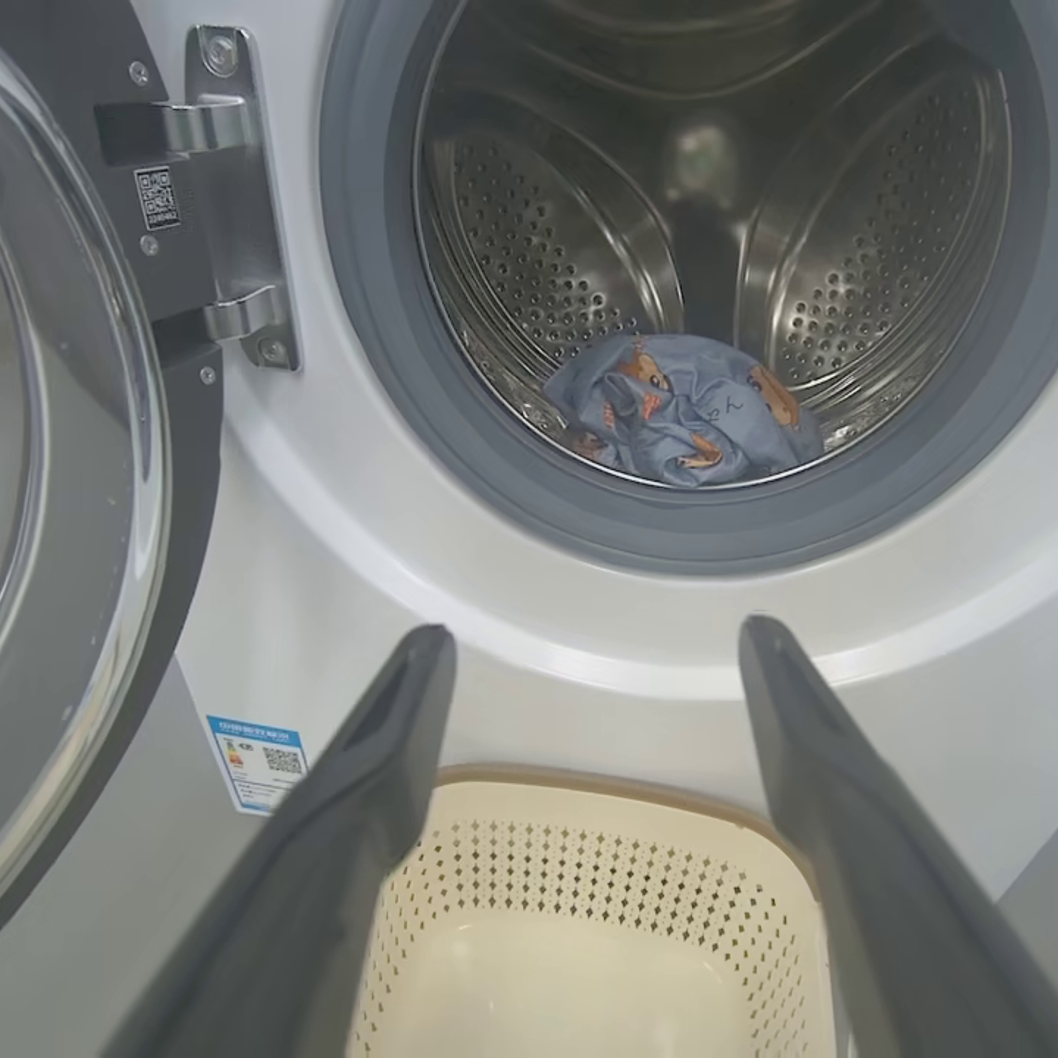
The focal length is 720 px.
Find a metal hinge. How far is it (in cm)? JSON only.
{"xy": [244, 190], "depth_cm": 29.0}
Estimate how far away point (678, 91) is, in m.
0.54
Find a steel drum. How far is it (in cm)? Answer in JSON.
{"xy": [707, 221], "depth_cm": 61.0}
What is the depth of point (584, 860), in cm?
48.3
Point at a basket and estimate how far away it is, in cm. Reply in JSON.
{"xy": [587, 927], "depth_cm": 50.5}
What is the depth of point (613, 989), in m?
0.48
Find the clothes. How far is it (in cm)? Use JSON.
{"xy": [685, 413], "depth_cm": 44.4}
